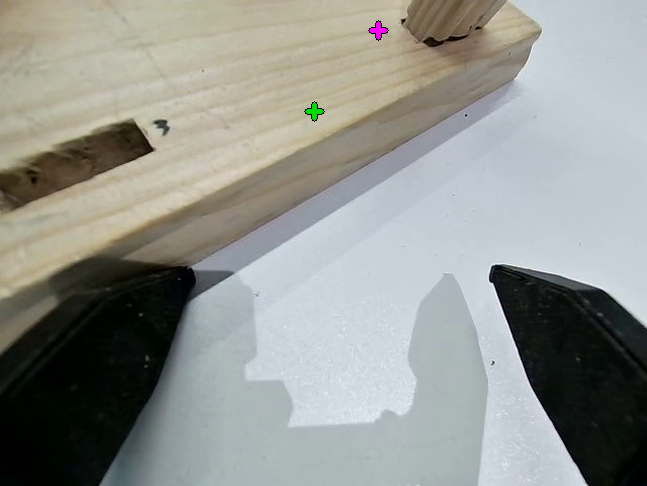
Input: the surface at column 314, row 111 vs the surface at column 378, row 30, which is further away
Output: surface at column 378, row 30
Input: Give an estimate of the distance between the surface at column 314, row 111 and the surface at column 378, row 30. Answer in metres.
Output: 0.057
